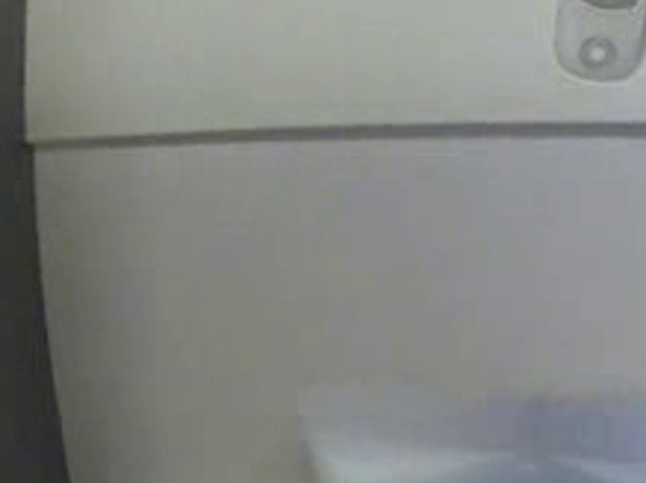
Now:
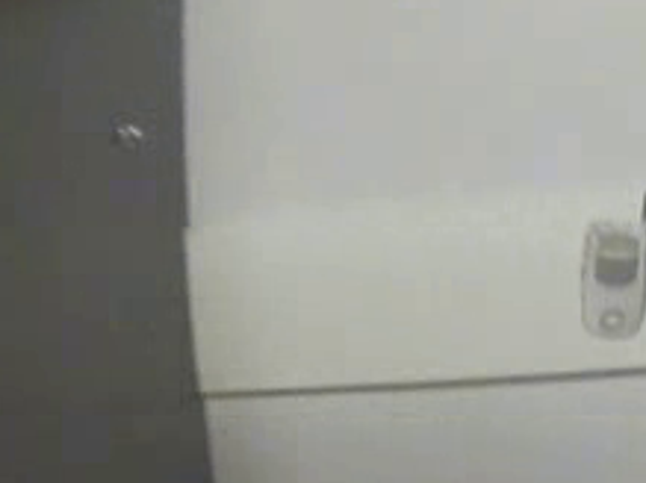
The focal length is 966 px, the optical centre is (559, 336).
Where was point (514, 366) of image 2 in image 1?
[451, 116]
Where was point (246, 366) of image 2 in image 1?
[92, 105]
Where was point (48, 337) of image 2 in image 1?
out of view
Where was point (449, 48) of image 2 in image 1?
out of view
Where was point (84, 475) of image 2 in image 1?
out of view
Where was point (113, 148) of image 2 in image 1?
out of view
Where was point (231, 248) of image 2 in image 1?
out of view
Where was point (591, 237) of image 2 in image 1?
out of view
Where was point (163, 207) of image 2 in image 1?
out of view
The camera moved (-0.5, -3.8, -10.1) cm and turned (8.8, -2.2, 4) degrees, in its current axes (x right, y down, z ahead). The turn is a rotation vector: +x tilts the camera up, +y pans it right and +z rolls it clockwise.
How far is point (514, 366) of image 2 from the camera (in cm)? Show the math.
In image 1: (451, 116)
Lens distortion: too large to triangulate
Depth by eye ≈ 35.1 cm
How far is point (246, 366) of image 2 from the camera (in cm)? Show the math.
In image 1: (92, 105)
Lens distortion: too large to triangulate
Depth by eye ≈ 35.6 cm
